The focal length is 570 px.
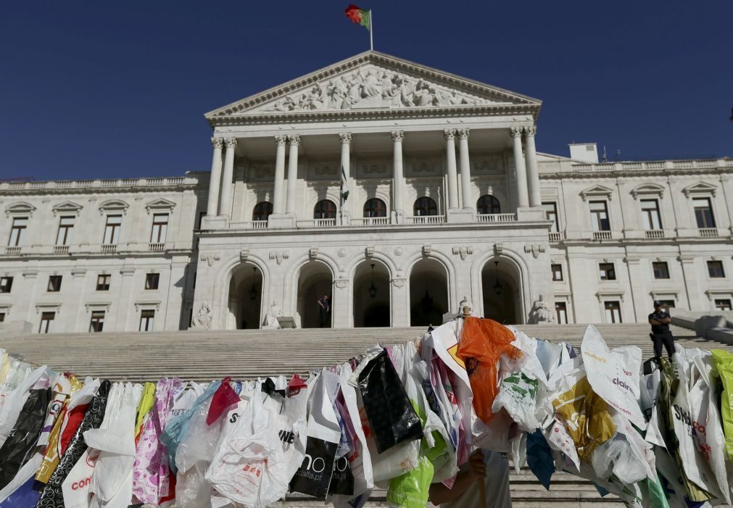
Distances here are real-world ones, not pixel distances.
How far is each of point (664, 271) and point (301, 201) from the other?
23.0 metres

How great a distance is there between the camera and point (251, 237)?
32.8 metres

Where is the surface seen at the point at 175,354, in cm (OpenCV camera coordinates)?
(-633, 334, 1900)

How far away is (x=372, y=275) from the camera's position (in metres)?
33.9

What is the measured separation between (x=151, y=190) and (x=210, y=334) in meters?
18.9

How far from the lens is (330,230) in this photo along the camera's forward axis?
106ft

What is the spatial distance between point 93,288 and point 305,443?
3663 centimetres

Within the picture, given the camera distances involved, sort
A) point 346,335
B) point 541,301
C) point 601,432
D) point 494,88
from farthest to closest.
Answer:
point 494,88
point 541,301
point 346,335
point 601,432

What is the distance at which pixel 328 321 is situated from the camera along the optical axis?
34.8 meters

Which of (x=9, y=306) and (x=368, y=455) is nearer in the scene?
(x=368, y=455)

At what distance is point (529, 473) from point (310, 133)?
2986 cm

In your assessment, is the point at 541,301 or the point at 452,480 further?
the point at 541,301

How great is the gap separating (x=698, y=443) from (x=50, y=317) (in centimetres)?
3962

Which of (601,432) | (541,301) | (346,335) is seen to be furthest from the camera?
(541,301)

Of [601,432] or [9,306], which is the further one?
[9,306]

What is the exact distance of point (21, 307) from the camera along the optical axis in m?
37.2

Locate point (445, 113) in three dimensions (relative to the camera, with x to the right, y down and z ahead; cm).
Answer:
(481, -856, 3484)

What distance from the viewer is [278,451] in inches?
199

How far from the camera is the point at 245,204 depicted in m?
37.4

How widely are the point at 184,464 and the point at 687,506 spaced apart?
14.2 ft

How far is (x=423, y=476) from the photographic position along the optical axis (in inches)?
194

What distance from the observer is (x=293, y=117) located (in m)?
35.4

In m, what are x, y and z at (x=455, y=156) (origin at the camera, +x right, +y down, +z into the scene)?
(5.54, -6.08, 35.59)
